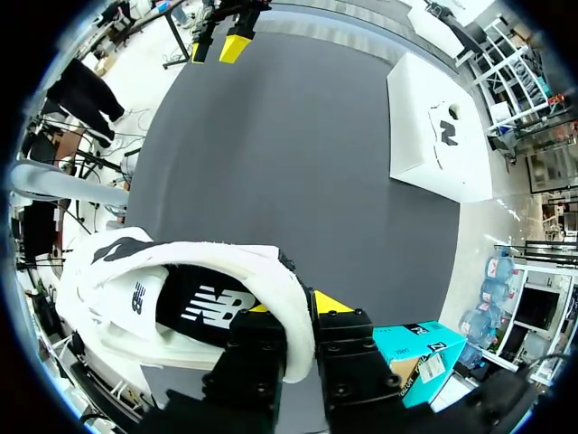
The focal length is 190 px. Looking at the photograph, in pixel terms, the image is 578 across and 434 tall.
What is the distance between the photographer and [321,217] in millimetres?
409

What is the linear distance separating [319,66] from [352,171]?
1.148ft

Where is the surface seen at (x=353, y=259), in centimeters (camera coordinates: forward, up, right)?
(41.5, -8.3, 11.6)

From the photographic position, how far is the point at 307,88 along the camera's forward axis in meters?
0.415

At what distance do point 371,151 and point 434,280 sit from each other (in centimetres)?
41.3

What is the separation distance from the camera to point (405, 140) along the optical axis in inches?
14.19

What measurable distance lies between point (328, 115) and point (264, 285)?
0.456 metres

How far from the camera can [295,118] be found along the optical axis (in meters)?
0.408

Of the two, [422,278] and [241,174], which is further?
[422,278]

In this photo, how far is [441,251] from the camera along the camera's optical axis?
44.8cm

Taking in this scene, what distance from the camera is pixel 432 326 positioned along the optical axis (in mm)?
400

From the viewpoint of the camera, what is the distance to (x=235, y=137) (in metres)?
0.391

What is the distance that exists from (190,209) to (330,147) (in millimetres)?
352

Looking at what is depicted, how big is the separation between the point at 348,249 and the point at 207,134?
0.432 meters

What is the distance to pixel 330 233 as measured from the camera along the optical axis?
410 millimetres

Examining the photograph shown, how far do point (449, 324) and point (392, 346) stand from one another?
343 millimetres

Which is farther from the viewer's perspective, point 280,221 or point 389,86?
point 389,86

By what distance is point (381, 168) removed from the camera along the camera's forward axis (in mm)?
429

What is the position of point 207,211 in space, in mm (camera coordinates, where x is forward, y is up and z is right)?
(381, 25, -210)

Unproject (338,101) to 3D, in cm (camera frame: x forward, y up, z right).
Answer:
(42.3, 31.9, 9.4)

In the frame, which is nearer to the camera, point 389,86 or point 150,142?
point 150,142
